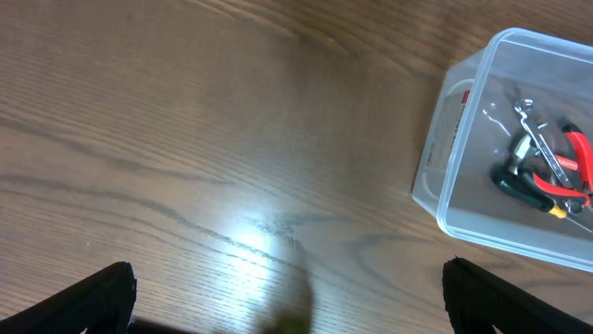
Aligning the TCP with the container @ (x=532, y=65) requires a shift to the right.
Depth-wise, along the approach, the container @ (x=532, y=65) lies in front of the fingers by 10 inches.
